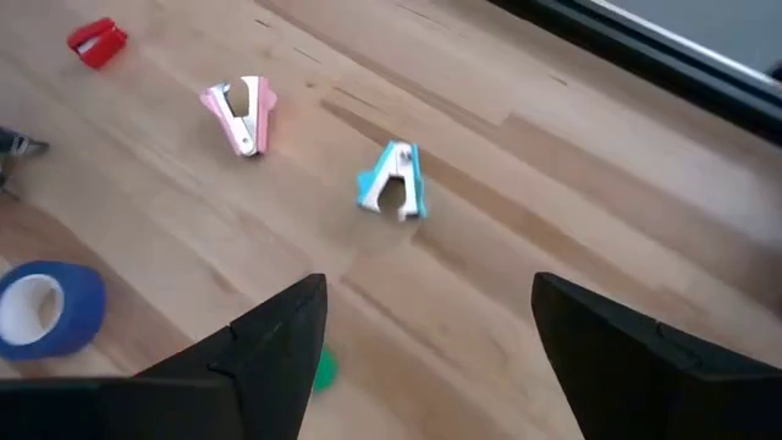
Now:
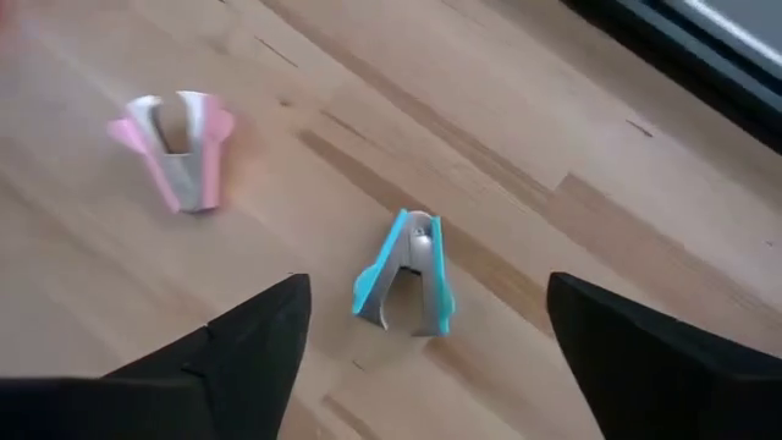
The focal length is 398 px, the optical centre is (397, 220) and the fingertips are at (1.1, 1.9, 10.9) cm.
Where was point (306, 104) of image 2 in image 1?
[324, 84]
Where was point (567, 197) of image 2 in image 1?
[510, 129]
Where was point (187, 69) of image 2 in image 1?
[245, 67]
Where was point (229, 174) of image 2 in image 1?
[272, 131]
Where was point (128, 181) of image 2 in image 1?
[204, 141]
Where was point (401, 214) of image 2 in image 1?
[389, 144]
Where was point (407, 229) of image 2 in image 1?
[394, 152]
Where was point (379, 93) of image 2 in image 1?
[374, 73]
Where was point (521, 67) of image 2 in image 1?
[472, 49]
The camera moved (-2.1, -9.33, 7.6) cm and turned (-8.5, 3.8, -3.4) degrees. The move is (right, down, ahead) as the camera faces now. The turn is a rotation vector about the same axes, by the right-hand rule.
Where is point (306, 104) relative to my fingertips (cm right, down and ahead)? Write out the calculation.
Same point in image 1: (324, 84)
Lens distortion: small
Without the rotation = (324, 84) rotated by (8.5, -3.8, 3.4) degrees = (301, 6)
Parallax in y = 6 − 104 = -98 px
Pixels from centre = 6 − 220 = -214 px
Depth = (focal length × move down − pixels from centre × move ahead) / parallax = (398 × (-9.33) − (-214) × 7.6) / (-98) = (-3713.34 − (-1626.4)) / (-98) = -2086.94 / (-98) = 21.3 cm
Right of the camera = (x − centre x) × depth / focal length = (306 − 397) × 21.3 / 398 = -4.9 cm
Down from the camera = (y − centre y) × depth / focal length = (104 − 220) × 21.3 / 398 = -6.2 cm
From the fingertips = (right, down, depth) − fingertips = (-4.9, -6.2, 21.3) − (1.1, 1.9, 10.9) = (-6.0, -8.1, 10.4) cm
Between the fingers? no
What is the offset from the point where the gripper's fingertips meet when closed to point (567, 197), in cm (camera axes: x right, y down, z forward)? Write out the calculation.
Same point in image 1: (510, 129)
Lens distortion: small
Without the rotation = (510, 129) rotated by (8.5, -3.8, 3.4) degrees = (493, 73)
Parallax in y = 73 − 197 = -124 px
Pixels from centre = 73 − 220 = -147 px
Depth = (focal length × move down − pixels from centre × move ahead) / parallax = (398 × (-9.33) − (-147) × 7.6) / (-124) = (-3713.34 − (-1117.2)) / (-124) = -2596.14 / (-124) = 20.9 cm
Right of the camera = (x − centre x) × depth / focal length = (567 − 397) × 20.9 / 398 = 8.9 cm
Down from the camera = (y − centre y) × depth / focal length = (197 − 220) × 20.9 / 398 = -1.2 cm
From the fingertips = (right, down, depth) − fingertips = (8.9, -1.2, 20.9) − (1.1, 1.9, 10.9) = (7.8, -3.1, 10.0) cm
Between the fingers? no
